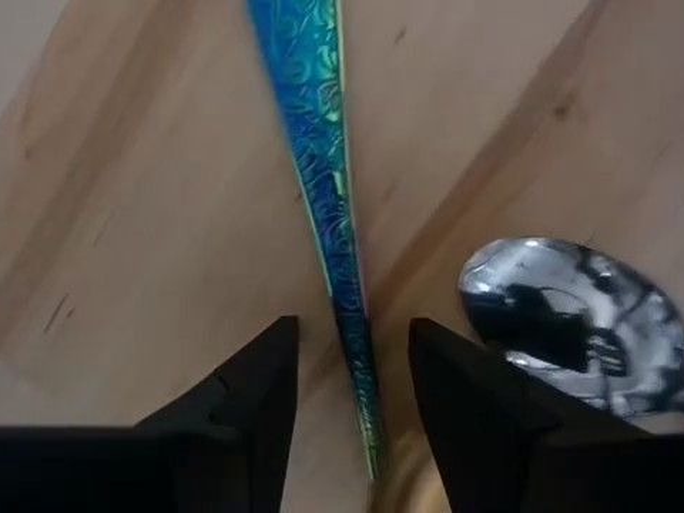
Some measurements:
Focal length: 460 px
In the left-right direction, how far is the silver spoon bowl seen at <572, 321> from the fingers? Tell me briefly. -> Around 4.7cm to the right.
